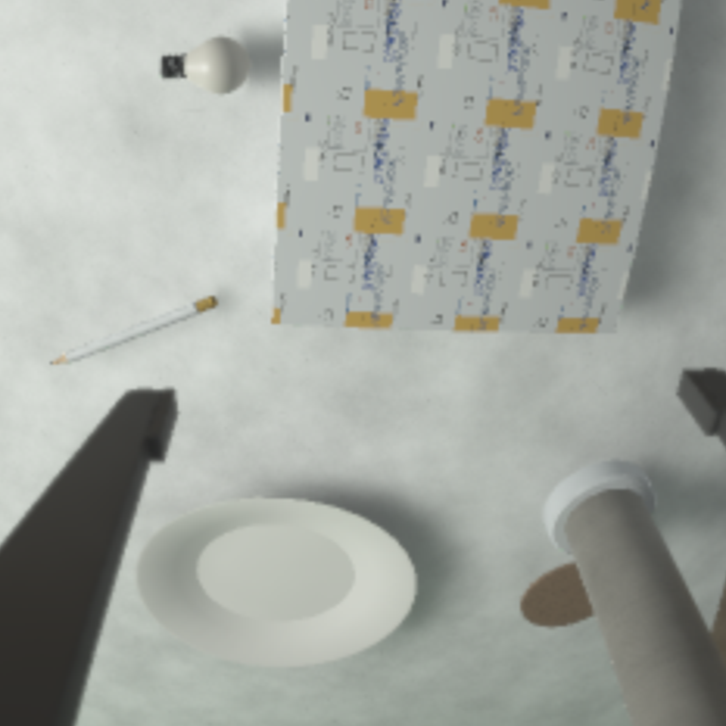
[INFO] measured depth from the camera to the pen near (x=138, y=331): 44.3 cm
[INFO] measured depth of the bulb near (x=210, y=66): 33.5 cm
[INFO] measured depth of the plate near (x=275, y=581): 58.4 cm
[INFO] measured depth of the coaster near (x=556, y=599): 62.9 cm
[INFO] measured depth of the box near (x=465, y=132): 36.1 cm
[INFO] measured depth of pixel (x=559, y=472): 54.4 cm
